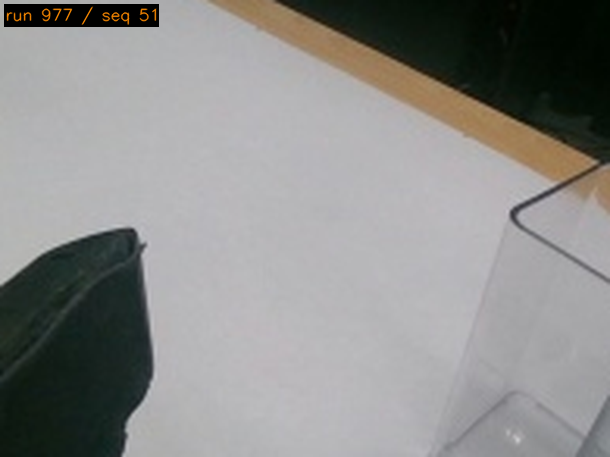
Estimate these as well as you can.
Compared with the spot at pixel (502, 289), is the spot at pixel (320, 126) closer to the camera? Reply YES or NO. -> NO.
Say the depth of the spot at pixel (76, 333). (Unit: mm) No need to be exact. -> 75 millimeters.
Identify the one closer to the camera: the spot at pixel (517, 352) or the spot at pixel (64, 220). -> The spot at pixel (517, 352).
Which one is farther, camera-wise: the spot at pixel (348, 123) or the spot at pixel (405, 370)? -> The spot at pixel (348, 123).
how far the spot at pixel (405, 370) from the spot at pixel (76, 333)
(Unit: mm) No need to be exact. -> 200 millimeters.
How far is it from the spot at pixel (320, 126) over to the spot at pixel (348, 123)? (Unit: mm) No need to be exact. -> 20 millimeters.
